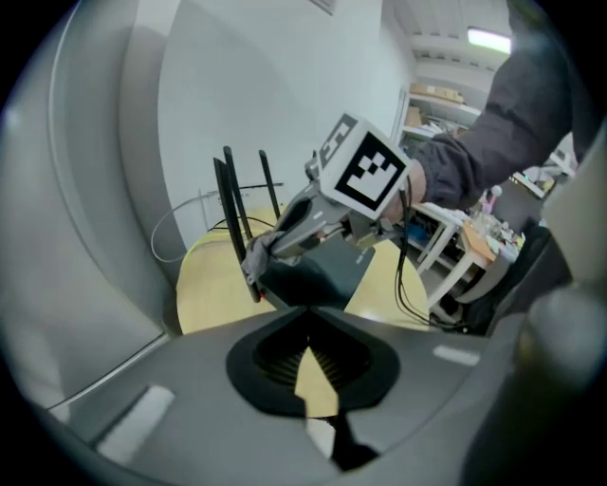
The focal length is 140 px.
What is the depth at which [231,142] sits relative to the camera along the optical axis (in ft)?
1.109

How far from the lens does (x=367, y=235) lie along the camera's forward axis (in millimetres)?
147

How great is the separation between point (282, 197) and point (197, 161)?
310mm

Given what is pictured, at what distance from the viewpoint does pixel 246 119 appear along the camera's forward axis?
0.322 metres

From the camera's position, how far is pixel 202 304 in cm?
19.2

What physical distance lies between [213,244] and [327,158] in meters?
0.315

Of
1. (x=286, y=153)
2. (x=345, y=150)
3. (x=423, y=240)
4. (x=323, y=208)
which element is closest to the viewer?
(x=345, y=150)

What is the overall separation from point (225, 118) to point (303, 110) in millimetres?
278

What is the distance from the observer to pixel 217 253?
286mm

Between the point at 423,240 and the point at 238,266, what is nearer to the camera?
the point at 238,266

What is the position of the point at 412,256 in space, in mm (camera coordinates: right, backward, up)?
(1383, -1611, -198)

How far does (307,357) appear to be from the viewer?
0.530 ft

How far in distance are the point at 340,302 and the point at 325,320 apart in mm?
125

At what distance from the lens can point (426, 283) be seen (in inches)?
49.26

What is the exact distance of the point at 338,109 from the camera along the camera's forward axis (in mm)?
487

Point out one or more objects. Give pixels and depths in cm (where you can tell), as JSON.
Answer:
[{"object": "router", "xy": [318, 270], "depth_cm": 24.0}, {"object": "cloth", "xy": [253, 258]}]

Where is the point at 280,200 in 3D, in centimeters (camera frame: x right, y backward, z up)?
(-9.9, -53.5, 15.8)

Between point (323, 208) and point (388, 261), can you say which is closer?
point (323, 208)
